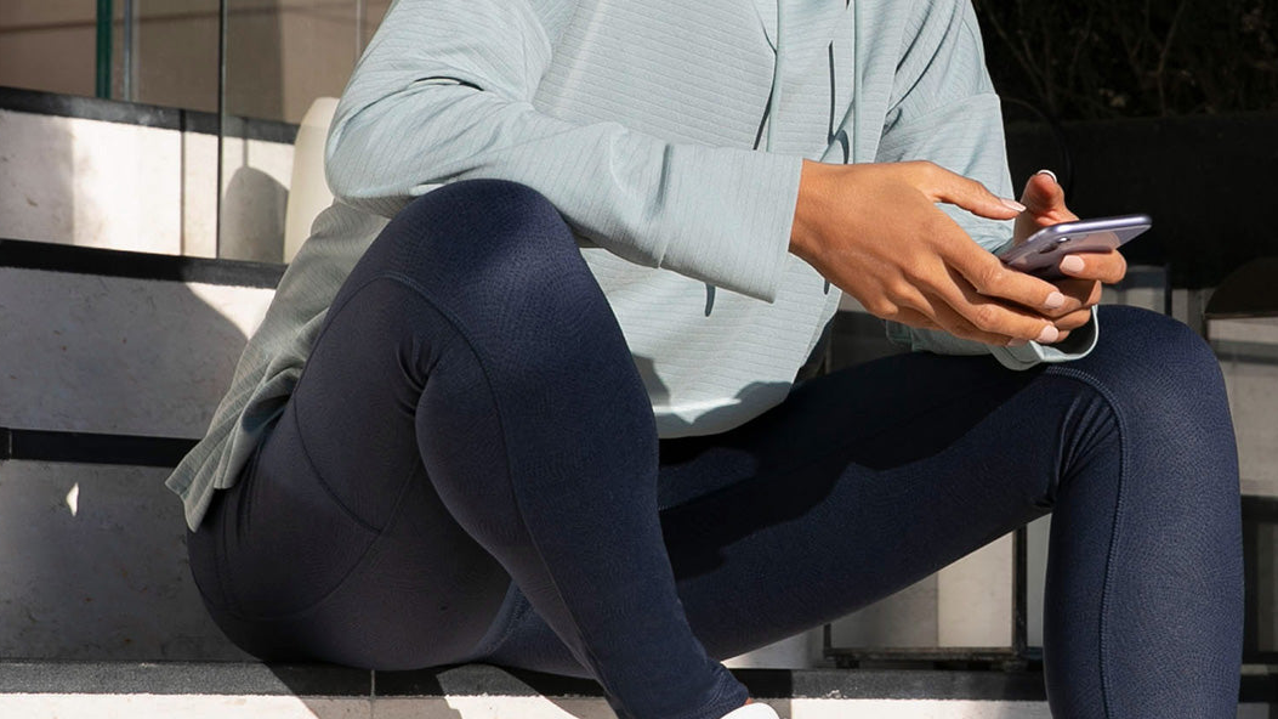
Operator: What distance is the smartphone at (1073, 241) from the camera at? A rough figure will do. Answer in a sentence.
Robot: The camera sees the smartphone at (1073, 241) at a depth of 216cm.
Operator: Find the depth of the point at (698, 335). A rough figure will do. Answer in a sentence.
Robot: From where the picture was taken, the point at (698, 335) is about 245cm away.
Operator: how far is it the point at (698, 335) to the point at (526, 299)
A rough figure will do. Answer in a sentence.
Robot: The direct distance between the point at (698, 335) and the point at (526, 299) works out to 36cm.
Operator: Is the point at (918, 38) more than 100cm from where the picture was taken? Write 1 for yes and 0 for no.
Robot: 1
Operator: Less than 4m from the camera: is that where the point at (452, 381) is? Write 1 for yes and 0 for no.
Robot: 1
